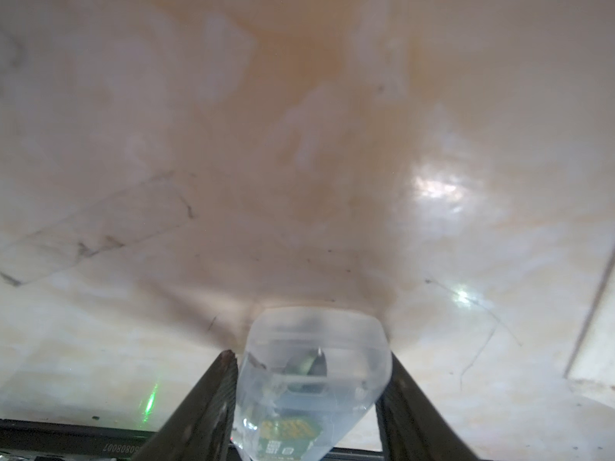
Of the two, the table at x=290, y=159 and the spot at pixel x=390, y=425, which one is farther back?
The farther one is the spot at pixel x=390, y=425.
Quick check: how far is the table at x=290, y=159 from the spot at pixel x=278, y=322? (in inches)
Roughly 1.9 inches in a straight line.
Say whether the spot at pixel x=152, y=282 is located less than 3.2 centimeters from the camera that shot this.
Nope
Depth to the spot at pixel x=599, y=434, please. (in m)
Around 0.156 meters.
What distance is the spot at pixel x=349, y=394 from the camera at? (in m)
About 0.076 meters from the camera.
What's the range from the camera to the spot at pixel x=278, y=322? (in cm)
It's 7.8 centimeters away.
